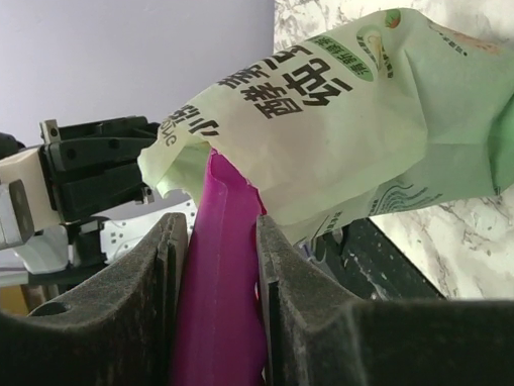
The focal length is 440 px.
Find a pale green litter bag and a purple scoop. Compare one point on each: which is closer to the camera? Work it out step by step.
Pale green litter bag: pixel (394, 117), depth ~ 21.8 cm
Purple scoop: pixel (218, 354), depth ~ 9.0 cm
Compare the depths: 9.0 < 21.8
Answer: purple scoop
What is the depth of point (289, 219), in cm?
19.0
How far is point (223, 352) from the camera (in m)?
0.090
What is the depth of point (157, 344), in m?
0.090
